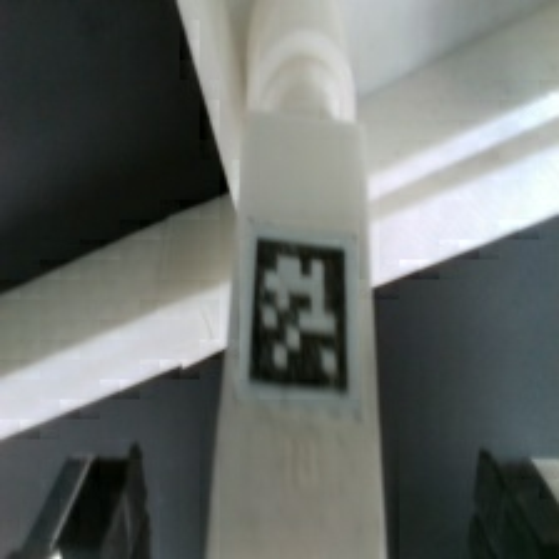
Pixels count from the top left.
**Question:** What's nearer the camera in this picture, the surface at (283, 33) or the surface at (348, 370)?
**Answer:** The surface at (348, 370).

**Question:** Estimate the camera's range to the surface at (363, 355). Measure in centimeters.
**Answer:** 8.1 cm.

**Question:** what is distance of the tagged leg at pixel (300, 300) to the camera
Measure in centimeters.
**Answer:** 8.4 cm.

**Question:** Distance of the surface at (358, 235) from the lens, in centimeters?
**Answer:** 9.0 cm.

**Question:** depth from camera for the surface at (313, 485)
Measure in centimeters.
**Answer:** 7.3 cm.

